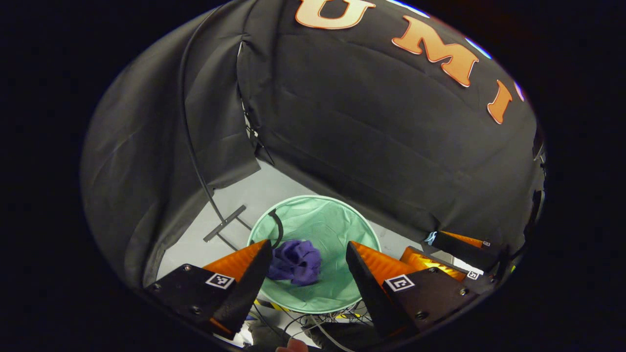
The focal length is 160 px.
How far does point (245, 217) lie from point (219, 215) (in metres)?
0.174

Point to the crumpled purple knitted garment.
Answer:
[295, 261]

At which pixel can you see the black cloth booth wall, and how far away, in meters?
(371,132), 0.568 meters

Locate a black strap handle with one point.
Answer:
[281,231]

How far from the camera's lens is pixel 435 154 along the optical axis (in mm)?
506

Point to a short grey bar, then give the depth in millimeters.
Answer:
(224, 223), 580 millimeters

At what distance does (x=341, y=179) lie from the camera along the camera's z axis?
2.537 feet

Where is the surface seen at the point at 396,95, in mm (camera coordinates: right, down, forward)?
(302, -342, 426)

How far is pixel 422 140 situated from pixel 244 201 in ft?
2.747

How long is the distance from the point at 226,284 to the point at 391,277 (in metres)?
0.109

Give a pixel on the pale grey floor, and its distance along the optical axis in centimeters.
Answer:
(254,188), 73.3 centimeters

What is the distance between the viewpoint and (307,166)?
799 millimetres

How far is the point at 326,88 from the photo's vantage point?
50.0 centimetres

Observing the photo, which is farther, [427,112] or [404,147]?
[404,147]

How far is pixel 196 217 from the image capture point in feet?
1.871

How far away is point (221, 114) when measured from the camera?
0.512 m

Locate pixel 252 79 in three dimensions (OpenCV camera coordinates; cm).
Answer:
(-25.9, -48.4, 50.5)

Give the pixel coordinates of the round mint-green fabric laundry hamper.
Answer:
(337, 222)

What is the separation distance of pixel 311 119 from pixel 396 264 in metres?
0.644

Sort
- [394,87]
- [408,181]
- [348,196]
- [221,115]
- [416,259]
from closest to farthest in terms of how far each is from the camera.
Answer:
[416,259] < [394,87] < [221,115] < [408,181] < [348,196]

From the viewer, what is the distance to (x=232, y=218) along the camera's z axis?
24.00 inches

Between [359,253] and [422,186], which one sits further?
[422,186]

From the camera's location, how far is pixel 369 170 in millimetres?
683
